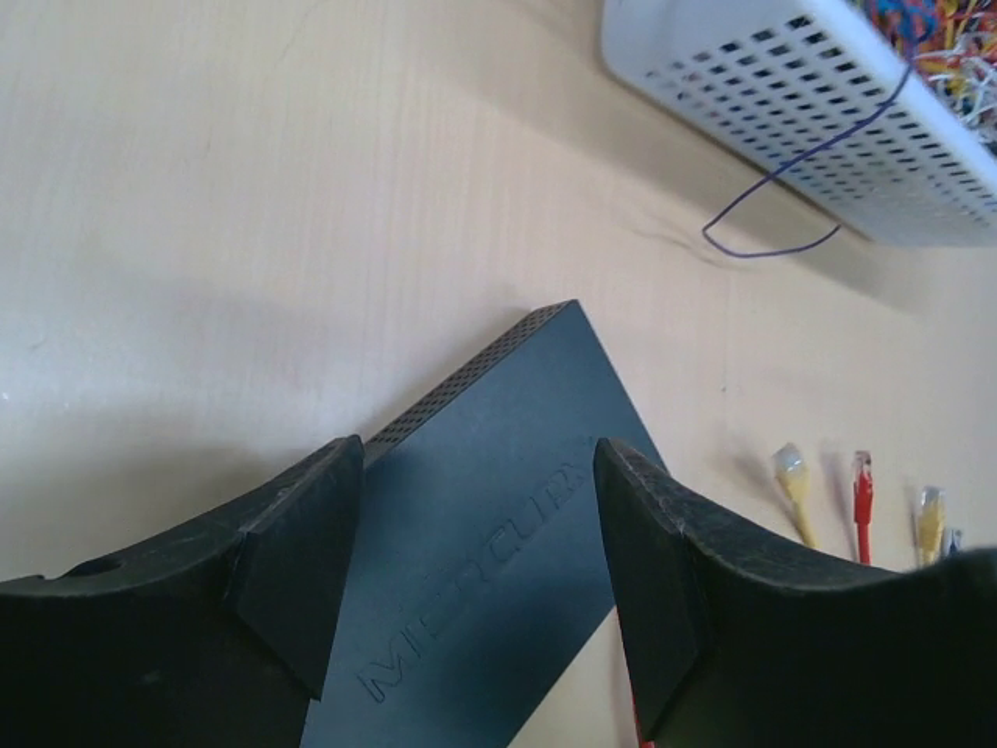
(1) Sideways move to line up with the red plug near (863, 463), please. Report lengths in centimetres. Positive means right.
Solution: +22.7
(2) By how much should the gripper move forward to bring its tips level with the red plug near (863, 463) in centimetres?
Solution: 11.2
